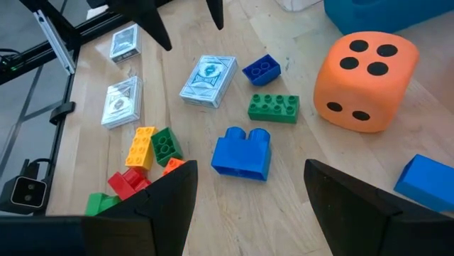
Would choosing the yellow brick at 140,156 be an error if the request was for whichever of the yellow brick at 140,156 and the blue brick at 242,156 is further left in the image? no
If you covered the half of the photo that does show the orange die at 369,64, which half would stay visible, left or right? left
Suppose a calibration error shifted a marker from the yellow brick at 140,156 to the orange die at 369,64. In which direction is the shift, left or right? right
